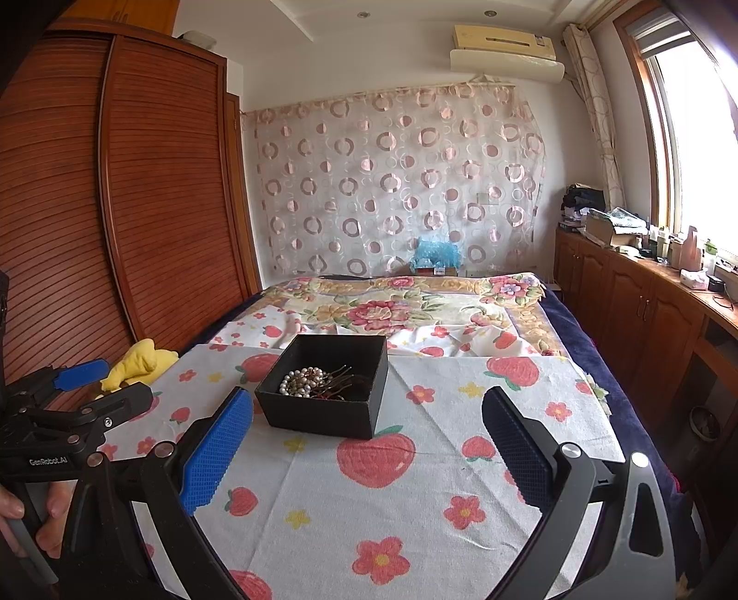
Q: Is the surface at (x=332, y=321) or the surface at (x=334, y=111) the nearer one? Reply in plain English.
A: The surface at (x=332, y=321), I think.
Q: Work out how far the surface at (x=286, y=146) is from the camera's viewpoint. Reply in plain English.
A: Around 6.4 feet.
Q: Any idea how far the surface at (x=350, y=314) is from the surface at (x=257, y=522)? Reply in plain English.
A: Best guess: 3.5 feet.
Q: Please tell me the depth of the surface at (x=355, y=208) as seen from the camera. Reply in plain English.
A: Looks like 6.8 feet.
Q: How far is the surface at (x=257, y=522) from where the picture was taken? Reply in plain English.
A: About 0.6 feet from the camera.
Q: camera to the surface at (x=496, y=233) distance pls
Reply in plain English.
A: About 6.3 feet from the camera.
